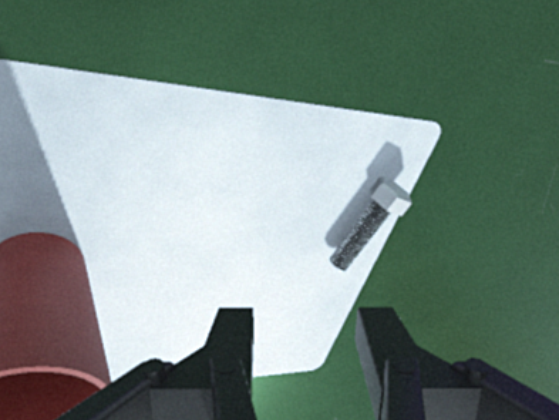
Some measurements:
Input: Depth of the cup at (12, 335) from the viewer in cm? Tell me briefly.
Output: Roughly 21.2 centimetres.
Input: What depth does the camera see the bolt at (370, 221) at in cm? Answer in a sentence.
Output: I'd say 34.1 centimetres.
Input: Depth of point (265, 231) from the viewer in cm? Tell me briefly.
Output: Roughly 33.7 centimetres from the viewpoint.
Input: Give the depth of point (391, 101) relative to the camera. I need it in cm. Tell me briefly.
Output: Maybe 30.6 centimetres.
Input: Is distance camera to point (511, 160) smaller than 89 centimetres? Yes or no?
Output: yes
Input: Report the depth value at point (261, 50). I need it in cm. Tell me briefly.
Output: Estimated at 25.7 centimetres.
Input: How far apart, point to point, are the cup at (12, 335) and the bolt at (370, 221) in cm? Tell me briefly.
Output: About 22.6 centimetres apart.
